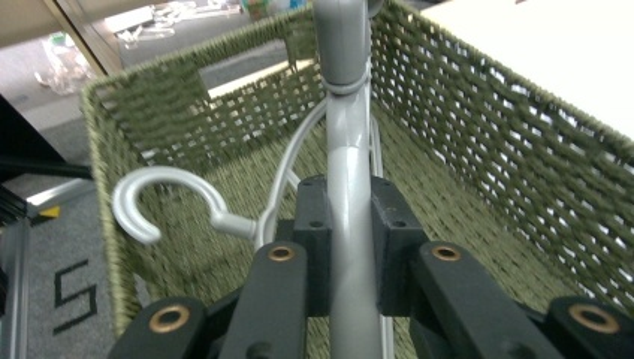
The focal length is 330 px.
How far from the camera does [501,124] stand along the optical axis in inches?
8.85

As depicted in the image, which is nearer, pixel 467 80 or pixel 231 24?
pixel 467 80

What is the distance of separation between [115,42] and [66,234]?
3.924ft

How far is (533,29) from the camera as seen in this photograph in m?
0.423

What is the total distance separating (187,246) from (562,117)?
281 millimetres

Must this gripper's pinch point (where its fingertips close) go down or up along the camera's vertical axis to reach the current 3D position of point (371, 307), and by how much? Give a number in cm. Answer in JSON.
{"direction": "down", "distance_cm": 2.6}

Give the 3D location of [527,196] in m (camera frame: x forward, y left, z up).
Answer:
(0.233, -0.152, -0.012)

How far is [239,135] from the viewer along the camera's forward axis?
1.049 ft

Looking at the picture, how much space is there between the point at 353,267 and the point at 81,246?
1.070m

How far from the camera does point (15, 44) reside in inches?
44.27

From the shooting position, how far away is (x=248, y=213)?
28.7 cm

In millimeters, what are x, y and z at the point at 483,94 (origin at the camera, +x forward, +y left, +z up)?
(227, -117, 60)

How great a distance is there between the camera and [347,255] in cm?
8.9

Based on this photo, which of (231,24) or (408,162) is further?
(231,24)

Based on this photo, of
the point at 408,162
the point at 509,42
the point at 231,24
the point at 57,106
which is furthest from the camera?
the point at 231,24

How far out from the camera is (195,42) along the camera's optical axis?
5.436 feet

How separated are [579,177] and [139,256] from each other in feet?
0.851

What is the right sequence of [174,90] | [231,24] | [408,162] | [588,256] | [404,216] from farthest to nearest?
[231,24] > [408,162] > [174,90] > [588,256] > [404,216]

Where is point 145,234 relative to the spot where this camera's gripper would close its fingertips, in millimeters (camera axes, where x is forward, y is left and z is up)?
(50, 96, -20)

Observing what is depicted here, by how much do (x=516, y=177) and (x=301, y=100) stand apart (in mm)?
205

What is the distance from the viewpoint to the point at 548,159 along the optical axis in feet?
0.673

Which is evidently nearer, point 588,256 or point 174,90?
point 588,256

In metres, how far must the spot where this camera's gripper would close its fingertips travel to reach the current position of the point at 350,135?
0.023

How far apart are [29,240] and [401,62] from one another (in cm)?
113.7

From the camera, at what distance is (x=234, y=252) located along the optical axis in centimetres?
26.7

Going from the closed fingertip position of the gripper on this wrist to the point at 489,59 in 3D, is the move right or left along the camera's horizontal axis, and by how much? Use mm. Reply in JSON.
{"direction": "right", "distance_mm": 104}

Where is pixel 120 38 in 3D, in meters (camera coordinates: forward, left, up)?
(1.743, 1.066, 0.767)
